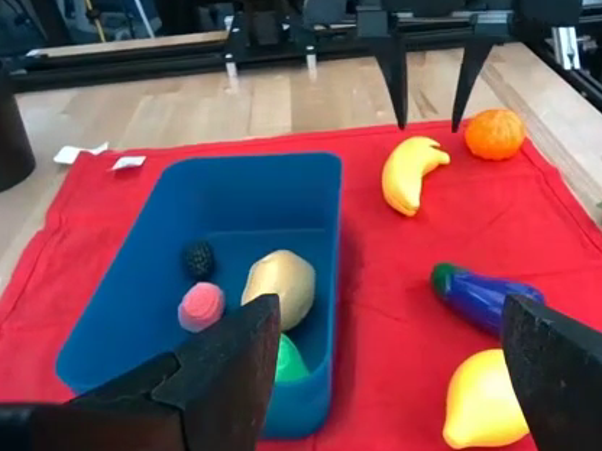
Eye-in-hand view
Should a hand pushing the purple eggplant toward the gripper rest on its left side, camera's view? no
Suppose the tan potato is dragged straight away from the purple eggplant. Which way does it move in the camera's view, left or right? left
